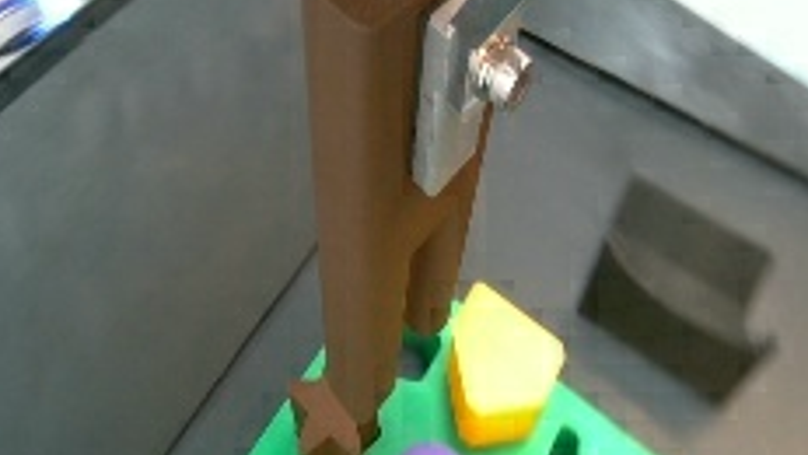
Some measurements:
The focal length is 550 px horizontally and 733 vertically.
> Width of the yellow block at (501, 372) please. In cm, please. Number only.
6.5
